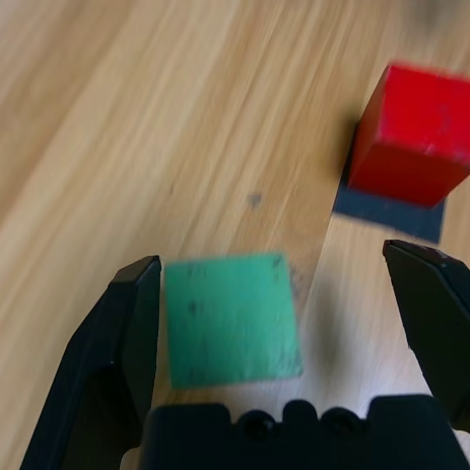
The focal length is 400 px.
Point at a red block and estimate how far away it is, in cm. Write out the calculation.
Position in the image: (419, 132)
Edges: (407, 200), (433, 72)
Apparent size = √((433 - 407)² + (200 - 72)²) = 131 px
Actual size ≈ 5.3 cm
Depth = focal length · actual size / apparent size = 400 · 5.3 / 131 = 16.2 cm
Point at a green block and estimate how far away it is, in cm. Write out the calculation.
Position in the image: (229, 309)
Edges: (168, 327), (293, 313)
Apparent size = √((293 - 168)² + (327 - 313)²) = 126 px
Actual size ≈ 3.9 cm
Depth = focal length · actual size / apparent size = 400 · 3.9 / 126 = 12.4 cm
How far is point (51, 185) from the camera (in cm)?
18.6
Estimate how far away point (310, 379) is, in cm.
15.5
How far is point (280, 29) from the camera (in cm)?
22.3
